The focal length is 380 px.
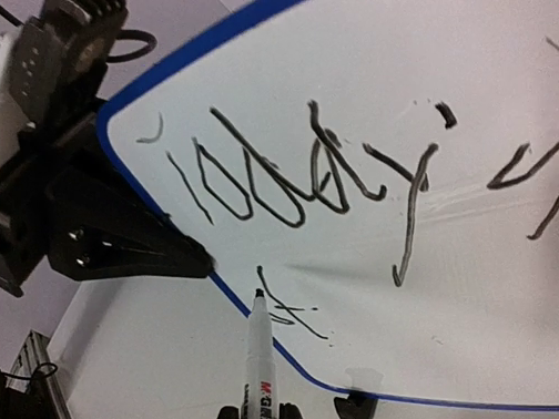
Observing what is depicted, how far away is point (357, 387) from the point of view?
21.0cm

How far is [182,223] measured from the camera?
0.160 m

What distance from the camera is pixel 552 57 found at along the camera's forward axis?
59mm

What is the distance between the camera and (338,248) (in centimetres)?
12.9

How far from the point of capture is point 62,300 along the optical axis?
619mm

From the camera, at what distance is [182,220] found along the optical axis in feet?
0.519

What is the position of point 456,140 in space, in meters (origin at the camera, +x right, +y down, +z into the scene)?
(0.042, -0.017, 0.084)

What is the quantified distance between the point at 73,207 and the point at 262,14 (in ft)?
0.371

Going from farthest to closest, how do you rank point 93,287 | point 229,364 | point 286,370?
point 93,287 → point 229,364 → point 286,370

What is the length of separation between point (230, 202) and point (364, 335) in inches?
3.36

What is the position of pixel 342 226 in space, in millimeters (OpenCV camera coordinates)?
(20, 5, 121)

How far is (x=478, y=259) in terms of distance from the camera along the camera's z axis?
0.105 meters

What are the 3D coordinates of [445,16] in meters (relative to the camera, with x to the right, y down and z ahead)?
(0.033, -0.039, 0.065)

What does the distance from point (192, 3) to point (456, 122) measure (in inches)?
30.16

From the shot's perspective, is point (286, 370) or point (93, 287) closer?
point (286, 370)

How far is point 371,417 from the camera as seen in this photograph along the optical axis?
22.0cm

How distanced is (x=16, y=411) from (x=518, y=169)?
59.1 centimetres

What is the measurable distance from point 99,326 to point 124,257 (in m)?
0.392

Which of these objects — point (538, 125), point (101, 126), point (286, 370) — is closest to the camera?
point (538, 125)

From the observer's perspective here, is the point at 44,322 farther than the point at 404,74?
Yes

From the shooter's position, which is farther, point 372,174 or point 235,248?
point 235,248

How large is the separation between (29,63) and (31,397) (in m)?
0.539

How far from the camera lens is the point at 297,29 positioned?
8.1 cm
